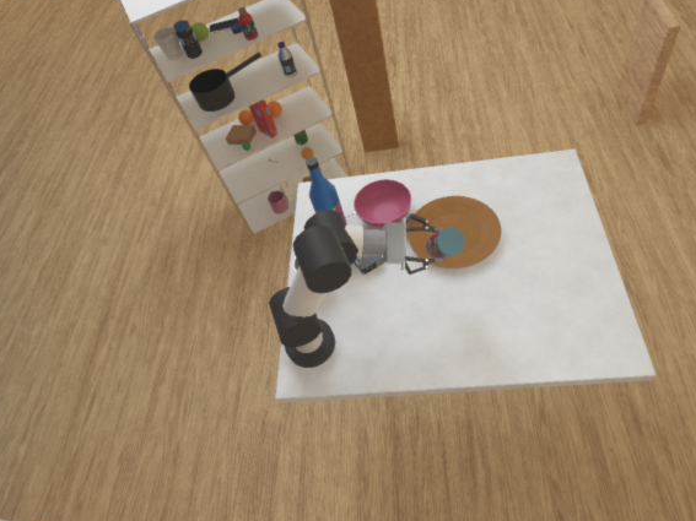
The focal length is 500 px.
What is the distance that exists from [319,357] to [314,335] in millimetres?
97

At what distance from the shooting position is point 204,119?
213.5 centimetres

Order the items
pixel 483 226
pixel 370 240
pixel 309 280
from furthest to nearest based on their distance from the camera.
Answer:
pixel 483 226 > pixel 370 240 > pixel 309 280

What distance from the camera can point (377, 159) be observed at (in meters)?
2.83

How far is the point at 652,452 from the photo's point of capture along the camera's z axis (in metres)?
1.72

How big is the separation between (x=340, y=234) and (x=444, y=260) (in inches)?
15.24

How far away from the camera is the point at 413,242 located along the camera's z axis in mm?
1401

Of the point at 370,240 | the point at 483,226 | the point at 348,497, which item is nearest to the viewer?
the point at 370,240

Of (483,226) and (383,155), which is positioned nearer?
(483,226)

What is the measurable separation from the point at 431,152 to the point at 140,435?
6.564 feet

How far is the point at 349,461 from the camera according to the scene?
1910 millimetres

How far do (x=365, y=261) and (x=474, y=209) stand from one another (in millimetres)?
355

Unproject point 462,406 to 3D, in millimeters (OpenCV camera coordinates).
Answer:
(446, 570, 1942)

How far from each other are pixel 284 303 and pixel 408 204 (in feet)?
1.75

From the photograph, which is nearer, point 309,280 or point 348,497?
point 309,280

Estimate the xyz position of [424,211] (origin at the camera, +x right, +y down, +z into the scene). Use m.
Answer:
(0.223, -0.144, 1.458)

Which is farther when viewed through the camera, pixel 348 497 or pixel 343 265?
pixel 348 497

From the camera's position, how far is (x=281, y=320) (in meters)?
1.13

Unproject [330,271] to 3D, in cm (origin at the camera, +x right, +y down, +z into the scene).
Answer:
(-3.4, 2.2, 100.4)

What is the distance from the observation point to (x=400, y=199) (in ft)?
4.93

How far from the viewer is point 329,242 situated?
1023 millimetres

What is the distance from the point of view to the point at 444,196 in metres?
1.47

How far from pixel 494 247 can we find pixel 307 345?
0.56 meters
